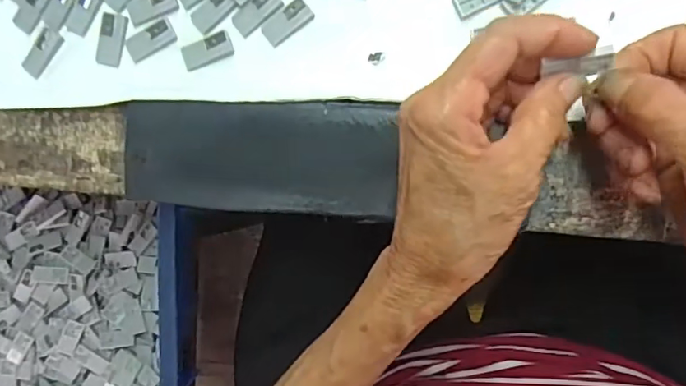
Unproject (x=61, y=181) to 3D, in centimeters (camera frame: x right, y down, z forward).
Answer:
(-16.3, -0.6, 31.0)

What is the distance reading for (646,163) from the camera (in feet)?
0.710

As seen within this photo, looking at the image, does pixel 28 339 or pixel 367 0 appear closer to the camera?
pixel 367 0

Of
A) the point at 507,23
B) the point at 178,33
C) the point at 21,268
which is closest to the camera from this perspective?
the point at 507,23

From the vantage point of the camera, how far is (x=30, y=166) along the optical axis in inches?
12.31

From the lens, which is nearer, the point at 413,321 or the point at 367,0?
the point at 413,321

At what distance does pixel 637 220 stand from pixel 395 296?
13.8 cm

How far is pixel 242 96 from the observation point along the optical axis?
0.277m

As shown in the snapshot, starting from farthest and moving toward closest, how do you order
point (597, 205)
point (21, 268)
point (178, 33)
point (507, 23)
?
point (21, 268) → point (178, 33) → point (597, 205) → point (507, 23)

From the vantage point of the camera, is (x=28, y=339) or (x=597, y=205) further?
(x=28, y=339)

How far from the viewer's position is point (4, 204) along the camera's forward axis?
46.2 centimetres

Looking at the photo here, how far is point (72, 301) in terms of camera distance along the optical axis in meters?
0.447

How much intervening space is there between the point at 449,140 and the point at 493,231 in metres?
0.039

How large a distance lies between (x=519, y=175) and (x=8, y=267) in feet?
1.414

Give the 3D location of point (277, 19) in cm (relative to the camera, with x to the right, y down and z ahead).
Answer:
(-3.5, -9.4, 28.9)

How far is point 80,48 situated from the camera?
0.996 feet

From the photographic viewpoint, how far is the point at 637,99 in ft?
0.676

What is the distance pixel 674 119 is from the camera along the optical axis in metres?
0.197

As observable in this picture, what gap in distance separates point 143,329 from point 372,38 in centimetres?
31.6

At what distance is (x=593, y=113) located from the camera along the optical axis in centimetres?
23.3

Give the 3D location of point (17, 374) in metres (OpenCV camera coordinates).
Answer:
(-0.276, 0.155, 0.454)

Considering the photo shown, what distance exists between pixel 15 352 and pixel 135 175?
0.271 metres
